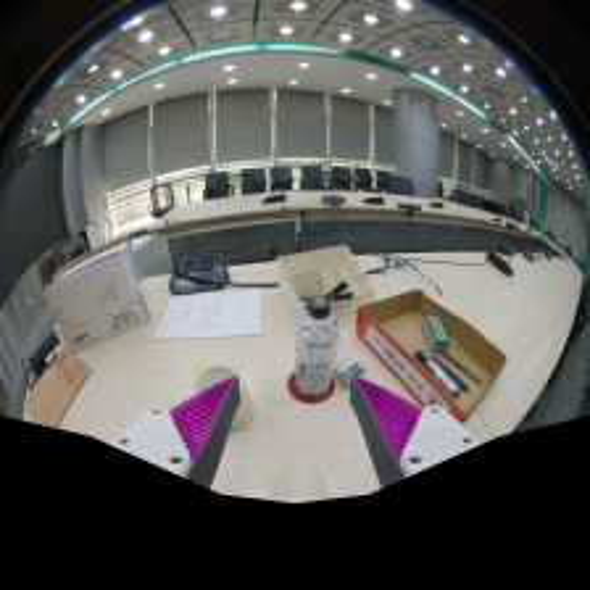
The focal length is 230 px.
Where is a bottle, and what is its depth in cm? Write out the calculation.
Pixel: (317, 333)
Edges: (296, 346), (335, 346)
Size in pixels = 335 − 296 = 39 px
Real size ≈ 5.7 cm
Depth = focal length × real size / size in pixels = 230 × 5.7 / 39 = 33.6 cm
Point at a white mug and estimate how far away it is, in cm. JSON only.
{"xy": [212, 375], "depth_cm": 34.5}
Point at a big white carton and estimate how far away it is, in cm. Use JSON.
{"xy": [109, 288], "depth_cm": 44.8}
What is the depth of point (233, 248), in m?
2.080
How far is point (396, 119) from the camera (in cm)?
325.6
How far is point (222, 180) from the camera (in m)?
3.665
